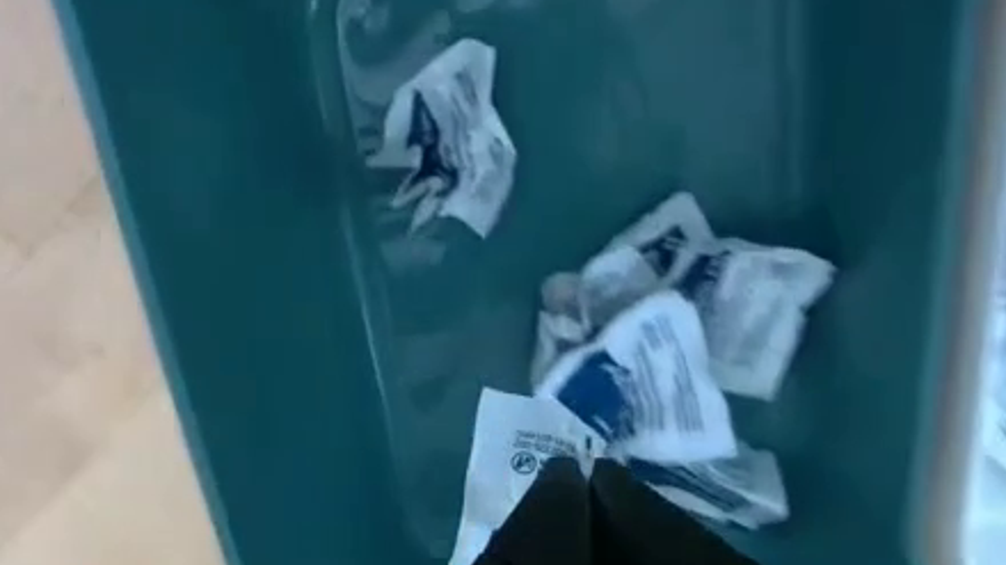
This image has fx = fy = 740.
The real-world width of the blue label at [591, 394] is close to 0.8 in.
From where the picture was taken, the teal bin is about 6.8 in away.
